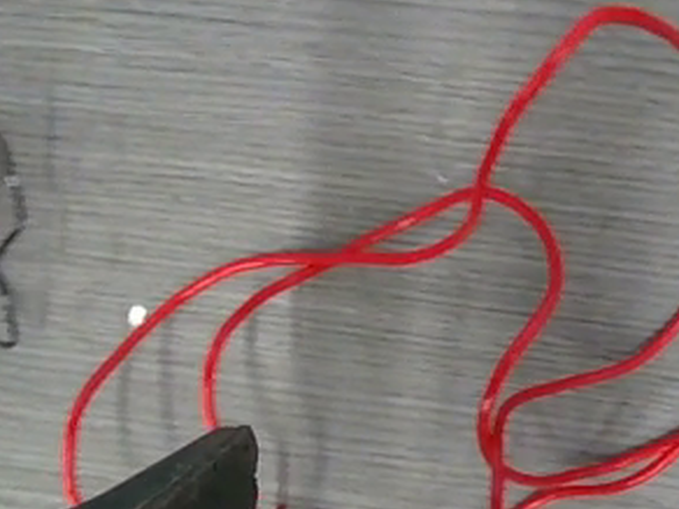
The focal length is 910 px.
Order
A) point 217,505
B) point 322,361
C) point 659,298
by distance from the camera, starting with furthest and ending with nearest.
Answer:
point 322,361, point 659,298, point 217,505

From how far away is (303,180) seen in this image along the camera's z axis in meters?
0.218

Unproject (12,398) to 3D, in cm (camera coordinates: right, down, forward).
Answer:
(-8.1, 3.7, 24.1)

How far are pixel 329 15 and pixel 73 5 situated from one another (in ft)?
0.194

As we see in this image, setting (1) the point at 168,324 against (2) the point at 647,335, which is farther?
(1) the point at 168,324

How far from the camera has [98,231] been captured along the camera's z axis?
0.231m

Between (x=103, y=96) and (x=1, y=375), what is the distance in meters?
0.075

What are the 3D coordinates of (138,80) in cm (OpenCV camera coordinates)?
(-4.5, -3.9, 22.4)

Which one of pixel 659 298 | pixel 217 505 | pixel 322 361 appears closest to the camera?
pixel 217 505

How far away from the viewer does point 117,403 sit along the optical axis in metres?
0.235

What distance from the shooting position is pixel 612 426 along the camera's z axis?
20.7 cm

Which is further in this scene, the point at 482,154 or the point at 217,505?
the point at 482,154

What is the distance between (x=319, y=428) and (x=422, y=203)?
0.061 meters

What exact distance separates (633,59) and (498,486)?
104 mm

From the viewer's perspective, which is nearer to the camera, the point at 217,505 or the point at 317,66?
the point at 217,505

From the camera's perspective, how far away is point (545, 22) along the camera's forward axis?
0.661 ft

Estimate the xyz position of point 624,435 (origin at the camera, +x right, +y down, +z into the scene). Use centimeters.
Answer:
(6.7, 4.3, 20.7)

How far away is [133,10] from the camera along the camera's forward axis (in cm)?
22.3

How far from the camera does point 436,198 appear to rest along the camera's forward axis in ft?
0.692

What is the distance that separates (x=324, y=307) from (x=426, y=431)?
0.126ft

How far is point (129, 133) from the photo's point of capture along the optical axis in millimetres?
226

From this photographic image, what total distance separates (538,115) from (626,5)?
30 mm

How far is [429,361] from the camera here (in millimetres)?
216
